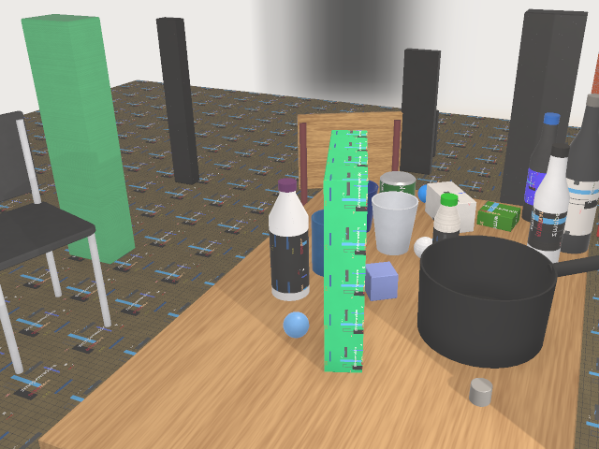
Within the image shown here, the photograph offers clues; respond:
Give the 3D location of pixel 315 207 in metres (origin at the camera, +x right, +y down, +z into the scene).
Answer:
(0.038, -0.039, 1.381)

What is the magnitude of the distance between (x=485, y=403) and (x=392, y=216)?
42.4 cm

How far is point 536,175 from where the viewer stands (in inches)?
48.88

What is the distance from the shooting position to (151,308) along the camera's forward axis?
2.721m

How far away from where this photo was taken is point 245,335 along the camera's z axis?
3.107 feet

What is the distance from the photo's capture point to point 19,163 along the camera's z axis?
253.1cm

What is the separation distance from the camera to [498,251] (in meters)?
0.980

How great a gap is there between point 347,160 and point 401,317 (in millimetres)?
314

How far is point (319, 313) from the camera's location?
994 millimetres

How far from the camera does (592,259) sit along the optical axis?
2.896 ft

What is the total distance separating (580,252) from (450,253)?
0.343 metres

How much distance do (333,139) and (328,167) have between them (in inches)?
4.60

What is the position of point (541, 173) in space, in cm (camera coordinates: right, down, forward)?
(50.1, -10.6, 123.4)

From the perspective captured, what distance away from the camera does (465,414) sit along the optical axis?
2.546ft

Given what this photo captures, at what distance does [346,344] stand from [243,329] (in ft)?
0.641

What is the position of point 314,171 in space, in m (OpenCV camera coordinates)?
(0.064, -0.216, 2.487)

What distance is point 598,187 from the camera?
110.3cm

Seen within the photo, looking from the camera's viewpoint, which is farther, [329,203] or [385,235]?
[385,235]

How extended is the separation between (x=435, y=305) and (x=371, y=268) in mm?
183
